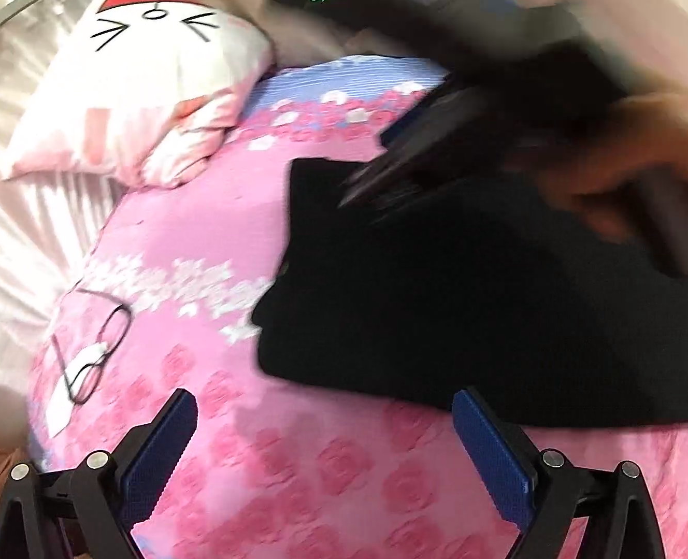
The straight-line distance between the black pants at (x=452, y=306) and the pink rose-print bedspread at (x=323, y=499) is 5.8 inches.
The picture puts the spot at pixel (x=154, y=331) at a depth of 10.6 inches.
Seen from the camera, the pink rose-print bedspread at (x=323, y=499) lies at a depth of 6.4 inches.
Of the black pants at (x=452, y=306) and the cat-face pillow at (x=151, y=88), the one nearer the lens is the black pants.
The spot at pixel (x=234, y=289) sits 10.5 inches from the camera.
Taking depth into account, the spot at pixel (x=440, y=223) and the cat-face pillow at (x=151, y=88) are 15.6 inches apart.
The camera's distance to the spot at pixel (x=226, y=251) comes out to 11.6 inches.
